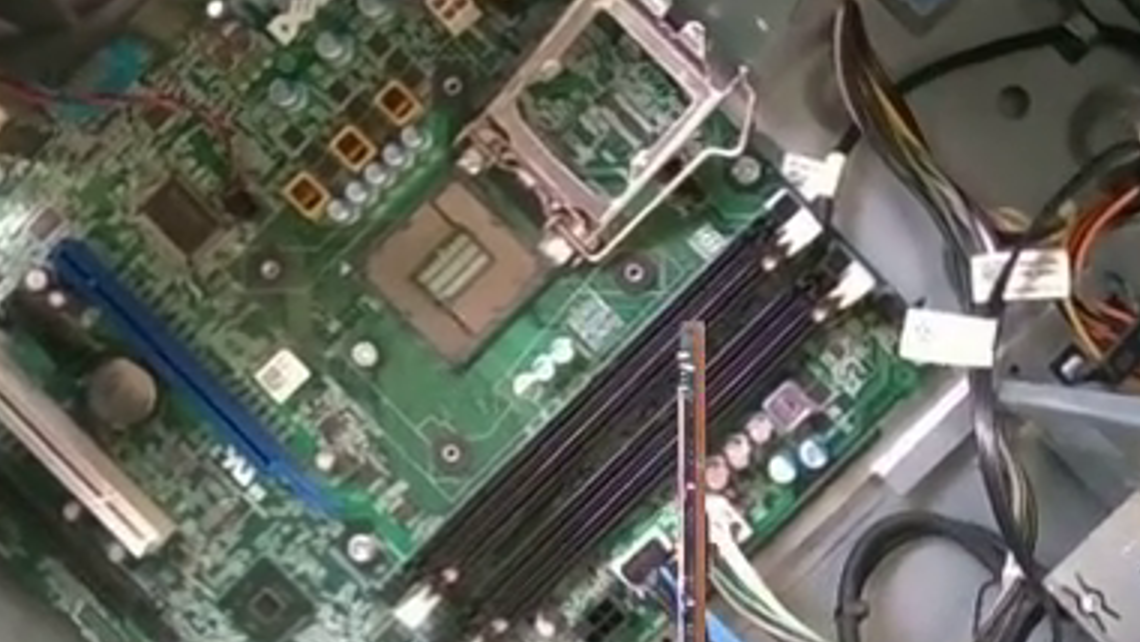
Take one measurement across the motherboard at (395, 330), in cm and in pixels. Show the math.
Physical size ~ 24.6 cm
Endpoints: (74, 623), (699, 53)
Size in pixels = sqrt((699 - 74)**2 + (623 - 53)**2) = 846 px
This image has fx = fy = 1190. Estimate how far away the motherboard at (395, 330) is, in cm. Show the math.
Depth = focal length * physical size / size in pixels = 1190 * 24.6 / 846 = 34.6 cm
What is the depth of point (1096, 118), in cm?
34.6
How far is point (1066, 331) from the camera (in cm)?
34.5
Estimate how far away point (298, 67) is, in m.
0.341
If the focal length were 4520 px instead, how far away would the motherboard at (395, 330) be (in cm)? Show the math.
Depth = focal length * physical size / size in pixels = 4520 * 24.6 / 846 = 131.4 cm
